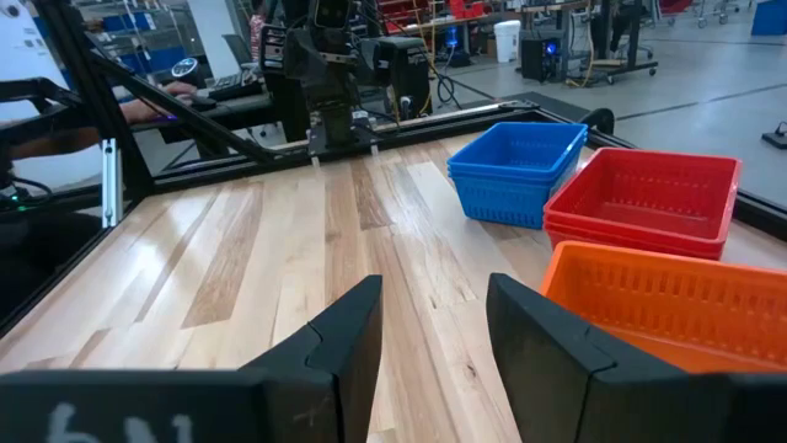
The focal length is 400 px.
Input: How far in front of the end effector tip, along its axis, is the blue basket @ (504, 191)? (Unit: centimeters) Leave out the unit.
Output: 33.9
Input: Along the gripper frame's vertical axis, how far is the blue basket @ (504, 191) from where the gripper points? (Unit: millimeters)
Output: 69 down
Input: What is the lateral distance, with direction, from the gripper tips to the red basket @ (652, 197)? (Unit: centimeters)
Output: 25.1 to the right
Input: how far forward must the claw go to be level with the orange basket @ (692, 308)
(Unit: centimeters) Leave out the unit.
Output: 13.0
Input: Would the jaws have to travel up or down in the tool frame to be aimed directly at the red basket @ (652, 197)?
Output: down
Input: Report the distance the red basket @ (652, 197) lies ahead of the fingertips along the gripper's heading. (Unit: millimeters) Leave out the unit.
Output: 297
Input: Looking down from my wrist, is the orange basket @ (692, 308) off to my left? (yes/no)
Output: no
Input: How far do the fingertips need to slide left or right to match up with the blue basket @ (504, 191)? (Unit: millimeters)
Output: 108 to the right
